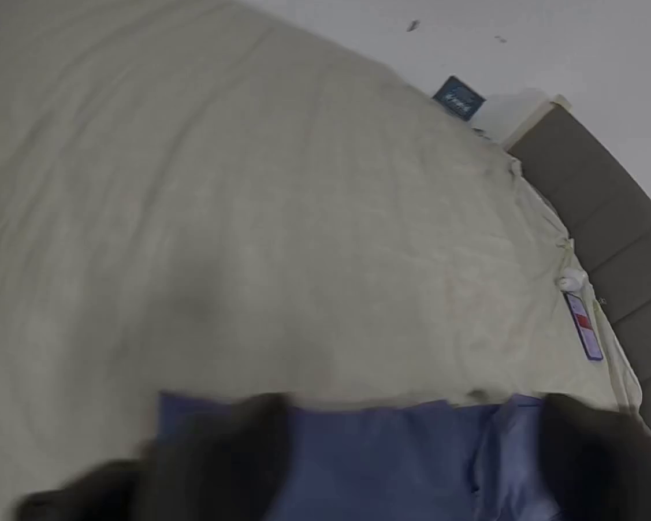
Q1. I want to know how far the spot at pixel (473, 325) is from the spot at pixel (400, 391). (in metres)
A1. 0.165 m.

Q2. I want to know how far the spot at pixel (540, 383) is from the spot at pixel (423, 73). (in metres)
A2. 1.006 m.

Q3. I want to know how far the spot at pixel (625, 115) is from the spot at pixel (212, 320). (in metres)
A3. 1.712 m.

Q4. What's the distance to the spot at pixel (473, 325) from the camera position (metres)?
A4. 0.386 m.

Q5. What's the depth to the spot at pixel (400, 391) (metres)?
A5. 0.283 m.

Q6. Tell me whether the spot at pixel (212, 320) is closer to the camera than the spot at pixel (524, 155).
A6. Yes.

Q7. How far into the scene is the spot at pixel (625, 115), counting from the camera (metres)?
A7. 0.930 m.

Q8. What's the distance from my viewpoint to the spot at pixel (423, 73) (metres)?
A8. 0.957 m.

